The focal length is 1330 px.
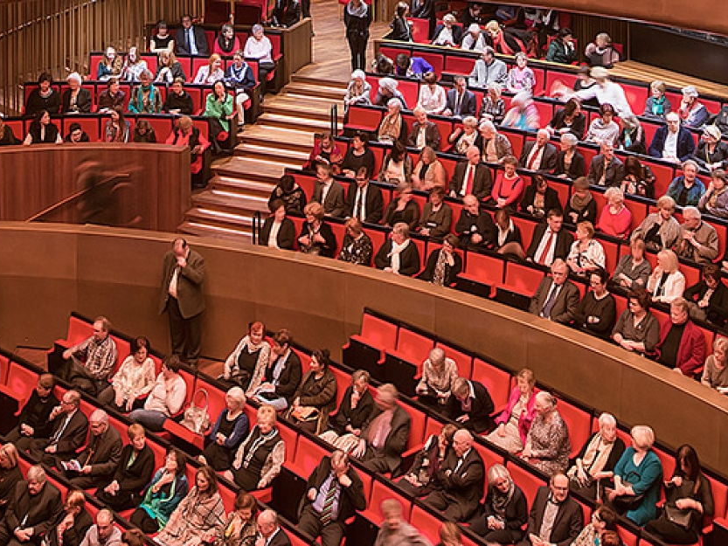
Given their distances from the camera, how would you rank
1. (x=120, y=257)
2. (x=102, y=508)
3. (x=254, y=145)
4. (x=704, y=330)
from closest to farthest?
(x=102, y=508) → (x=704, y=330) → (x=120, y=257) → (x=254, y=145)

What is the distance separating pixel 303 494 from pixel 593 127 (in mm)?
4588

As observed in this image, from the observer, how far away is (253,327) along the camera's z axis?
25.4 feet

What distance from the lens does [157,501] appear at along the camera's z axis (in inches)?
253

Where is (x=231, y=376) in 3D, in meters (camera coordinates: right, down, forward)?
(-0.78, 0.61, 7.80)

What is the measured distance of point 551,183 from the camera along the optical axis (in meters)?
9.20

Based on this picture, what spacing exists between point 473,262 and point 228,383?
1.81m

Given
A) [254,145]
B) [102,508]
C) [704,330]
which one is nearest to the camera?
[102,508]

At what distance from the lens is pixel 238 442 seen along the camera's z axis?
6909mm

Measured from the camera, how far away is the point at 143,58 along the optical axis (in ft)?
41.5

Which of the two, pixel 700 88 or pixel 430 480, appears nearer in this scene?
pixel 430 480

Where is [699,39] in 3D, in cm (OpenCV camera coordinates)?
(314, -219, 1257)

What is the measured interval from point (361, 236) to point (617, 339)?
6.49ft

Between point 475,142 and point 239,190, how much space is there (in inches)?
77.8

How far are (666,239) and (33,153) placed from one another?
14.9 ft

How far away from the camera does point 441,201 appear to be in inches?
347

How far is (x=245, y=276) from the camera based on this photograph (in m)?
8.71

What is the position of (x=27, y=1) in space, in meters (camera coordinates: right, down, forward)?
(-2.96, -2.39, 11.61)

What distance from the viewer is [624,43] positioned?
1344cm

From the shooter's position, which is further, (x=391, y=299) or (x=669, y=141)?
(x=669, y=141)

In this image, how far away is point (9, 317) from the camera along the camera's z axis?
894cm

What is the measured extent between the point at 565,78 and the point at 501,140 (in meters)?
1.91

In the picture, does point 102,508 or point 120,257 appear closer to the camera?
point 102,508
